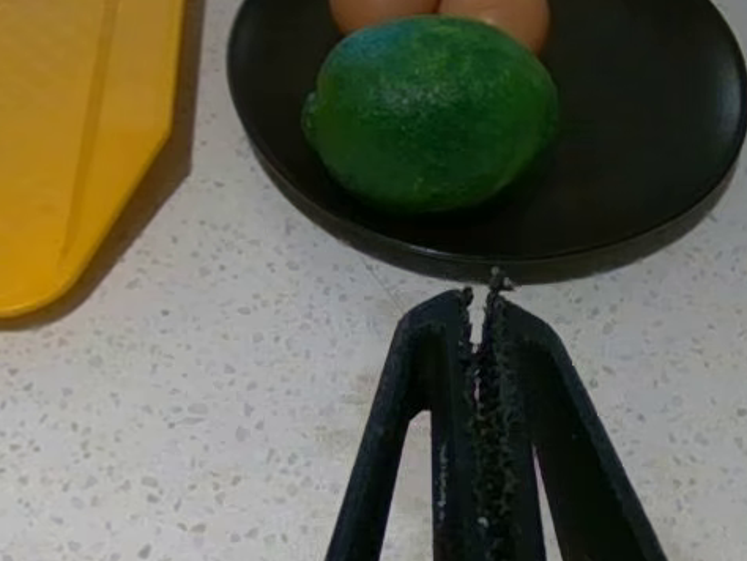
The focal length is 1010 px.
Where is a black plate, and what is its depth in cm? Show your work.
Position in the image: (640, 52)
Edge pixels: (233, 94), (746, 75)
Apparent size = sqrt((746 - 233)**2 + (94 - 75)**2) = 513 px
Physical size ~ 19.8 cm
Depth = focal length * physical size / apparent size = 1010 * 19.8 / 513 = 39.0 cm
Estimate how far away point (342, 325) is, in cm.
34.5
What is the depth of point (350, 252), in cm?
36.2
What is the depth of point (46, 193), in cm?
36.9
